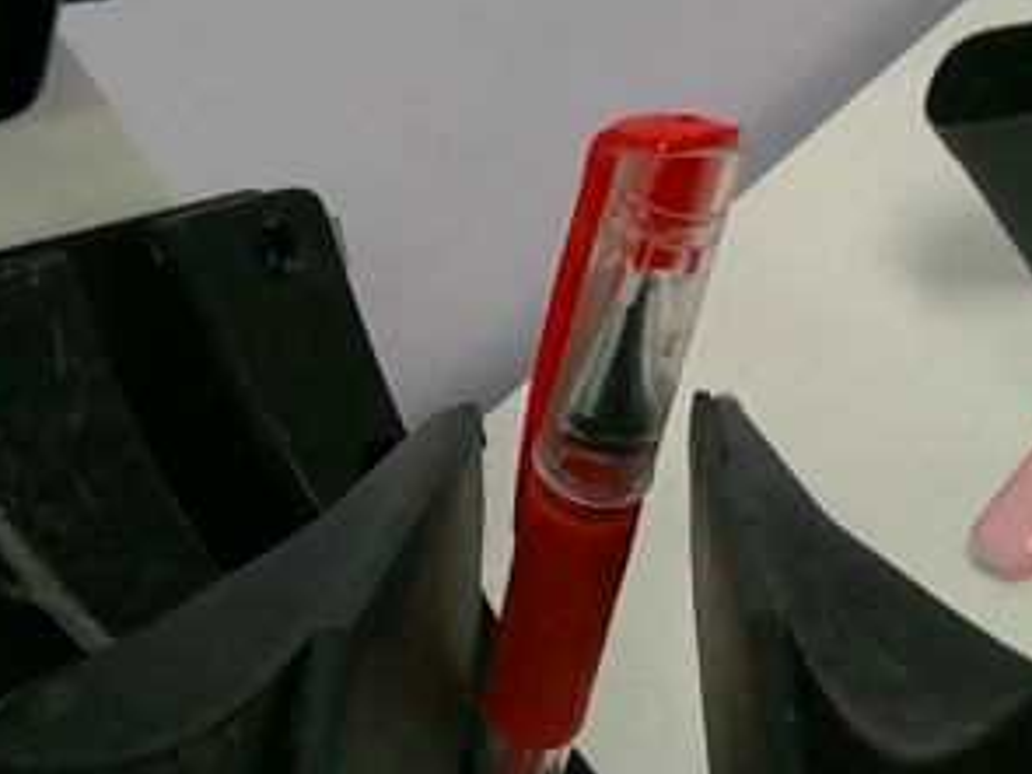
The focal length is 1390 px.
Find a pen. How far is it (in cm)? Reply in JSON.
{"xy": [662, 173], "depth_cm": 10.6}
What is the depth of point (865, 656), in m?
0.081
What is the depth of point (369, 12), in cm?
61.1
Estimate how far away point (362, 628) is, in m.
0.087
